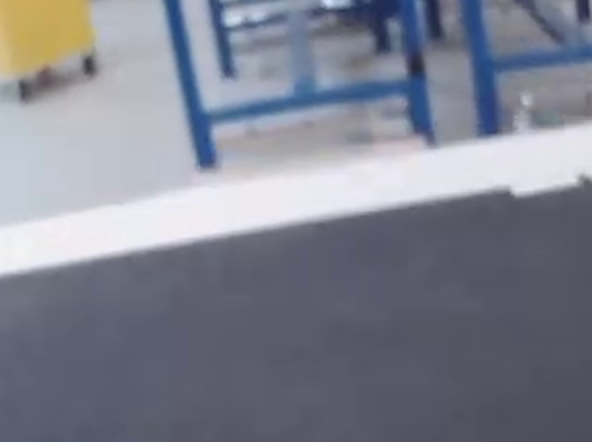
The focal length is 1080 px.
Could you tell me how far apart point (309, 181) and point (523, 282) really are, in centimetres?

The distance is about 34.2 centimetres.

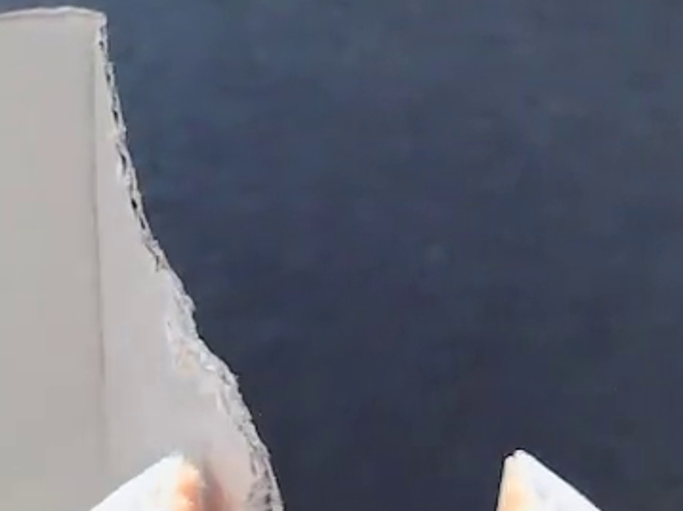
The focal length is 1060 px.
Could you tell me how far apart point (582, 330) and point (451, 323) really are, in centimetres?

The distance is about 3.8 centimetres.

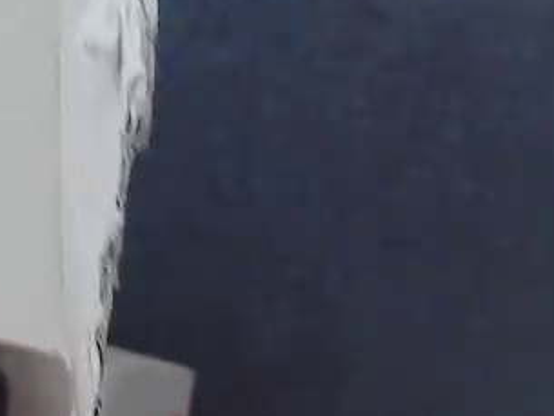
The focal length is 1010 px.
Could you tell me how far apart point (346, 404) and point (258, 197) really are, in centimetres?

The distance is about 6.2 centimetres.

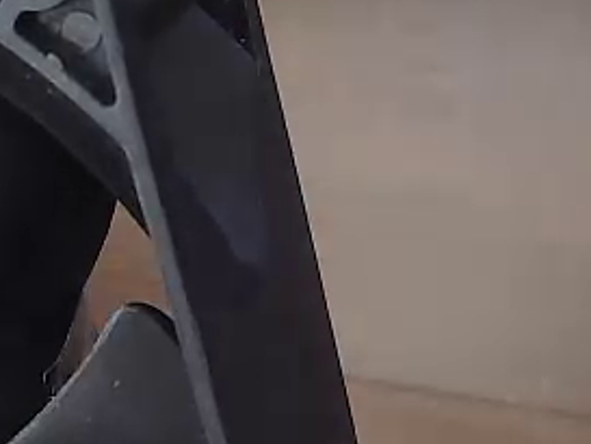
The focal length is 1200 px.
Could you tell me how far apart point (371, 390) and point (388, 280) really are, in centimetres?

The distance is about 2.3 centimetres.

